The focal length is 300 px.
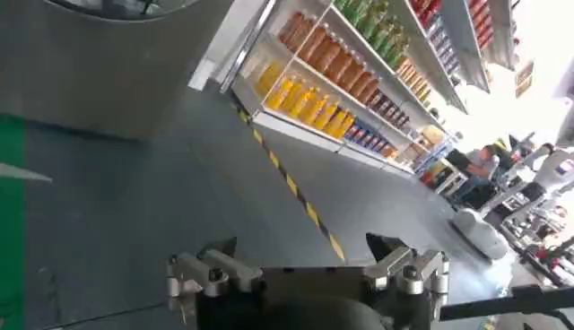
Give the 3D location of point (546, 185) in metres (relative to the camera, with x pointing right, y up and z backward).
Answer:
(2.654, -0.148, -3.043)

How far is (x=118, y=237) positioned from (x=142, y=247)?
0.173 feet

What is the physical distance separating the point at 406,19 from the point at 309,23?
0.672 m

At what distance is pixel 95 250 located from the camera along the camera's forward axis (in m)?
0.577

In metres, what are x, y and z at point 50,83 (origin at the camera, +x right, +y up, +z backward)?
(-0.527, 0.191, -0.645)

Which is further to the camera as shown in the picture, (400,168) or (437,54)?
(400,168)

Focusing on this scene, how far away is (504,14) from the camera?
2315 millimetres

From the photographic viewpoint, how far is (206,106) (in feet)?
4.982

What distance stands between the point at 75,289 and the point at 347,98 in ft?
6.603

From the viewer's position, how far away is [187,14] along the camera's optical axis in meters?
0.684

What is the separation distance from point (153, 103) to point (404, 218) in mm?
2062

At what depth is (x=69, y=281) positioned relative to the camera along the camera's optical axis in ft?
1.665

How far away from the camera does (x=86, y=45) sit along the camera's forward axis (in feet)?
2.049

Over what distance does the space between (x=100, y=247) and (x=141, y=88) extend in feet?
1.311

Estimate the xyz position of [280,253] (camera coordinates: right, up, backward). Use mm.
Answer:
(-33, -266, -959)

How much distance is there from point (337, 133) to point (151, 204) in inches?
68.84

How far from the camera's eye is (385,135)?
3181 millimetres

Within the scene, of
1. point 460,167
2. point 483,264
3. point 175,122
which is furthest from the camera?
point 460,167

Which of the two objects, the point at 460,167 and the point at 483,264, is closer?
the point at 483,264

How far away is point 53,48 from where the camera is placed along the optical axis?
60.2 centimetres

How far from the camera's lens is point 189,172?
982 millimetres

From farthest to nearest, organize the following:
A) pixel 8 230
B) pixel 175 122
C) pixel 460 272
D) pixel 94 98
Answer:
pixel 460 272, pixel 175 122, pixel 94 98, pixel 8 230
